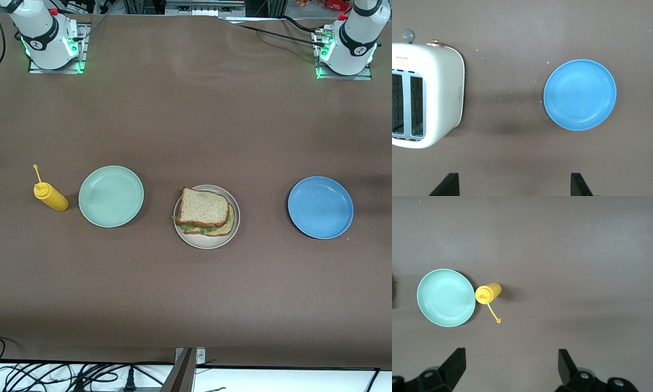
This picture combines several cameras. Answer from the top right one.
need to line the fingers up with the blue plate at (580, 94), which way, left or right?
right
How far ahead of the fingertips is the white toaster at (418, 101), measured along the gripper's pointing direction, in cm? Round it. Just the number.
25
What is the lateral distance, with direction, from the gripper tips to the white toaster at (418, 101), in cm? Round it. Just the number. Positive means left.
+23
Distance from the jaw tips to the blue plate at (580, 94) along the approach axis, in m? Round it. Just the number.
0.38
